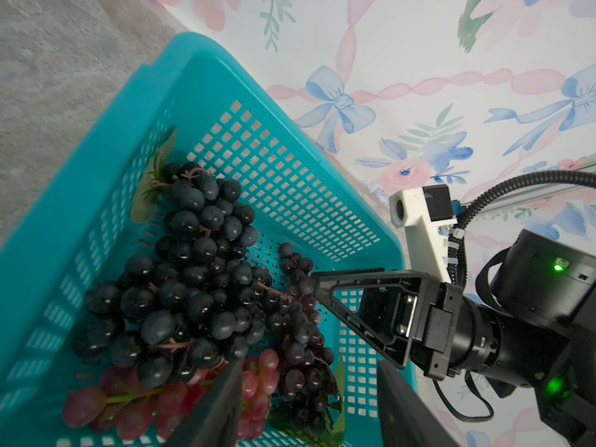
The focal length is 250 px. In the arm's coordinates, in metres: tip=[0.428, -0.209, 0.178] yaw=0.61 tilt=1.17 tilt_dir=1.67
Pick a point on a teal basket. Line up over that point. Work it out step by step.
Teal basket: at (71, 244)
Spot straight below the gripper: (178, 366)
Gap right in the picture ≈ -0.075 m
Gap up in the picture ≈ 0.040 m
Picture right, in the arm's axes = (cos(yaw), sin(yaw)) = (cos(0.61), sin(0.61)) = (0.820, 0.573)
Picture up, in the arm's axes = (-sin(yaw), cos(yaw)) = (-0.573, 0.820)
Move = gap right × picture right + gap up × picture up = -0.075 × (0.820, 0.573) + 0.040 × (-0.573, 0.820) = (-0.084, -0.010) m
New position = tip + move = (0.428, -0.209) + (-0.084, -0.010) = (0.344, -0.219) m
Length of the move = √((-0.084)² + (-0.010)²) = 0.085 m
Lined up already (within 0.02 m)? 0.085 ≥ 0.02, so no
